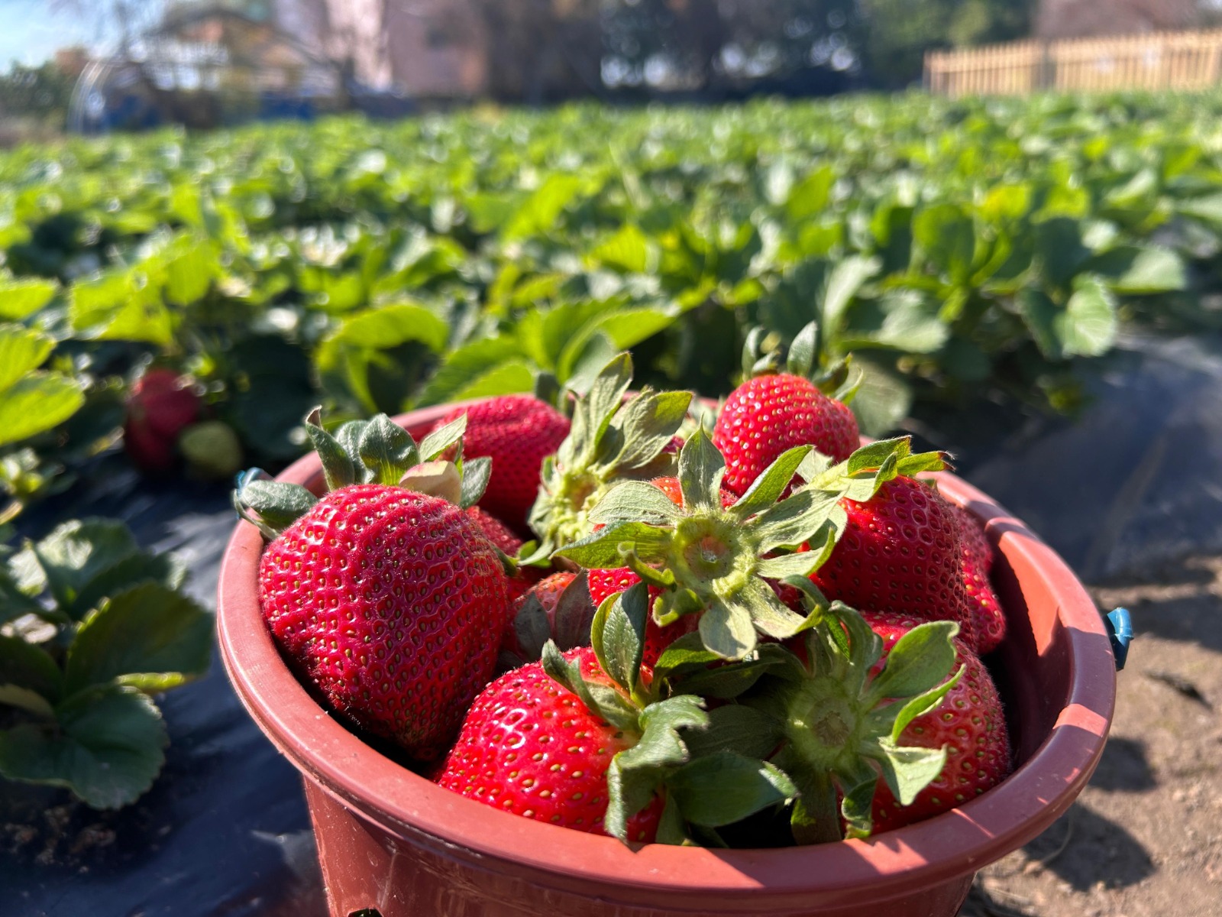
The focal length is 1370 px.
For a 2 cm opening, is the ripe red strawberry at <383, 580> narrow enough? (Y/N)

N.

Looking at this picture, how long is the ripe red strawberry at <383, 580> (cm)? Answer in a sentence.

At its longest, the ripe red strawberry at <383, 580> measures roughly 6.3 cm.

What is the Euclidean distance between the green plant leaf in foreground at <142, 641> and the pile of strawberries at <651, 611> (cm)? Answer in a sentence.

The vector from the green plant leaf in foreground at <142, 641> to the pile of strawberries at <651, 611> has a length of 17.4 cm.

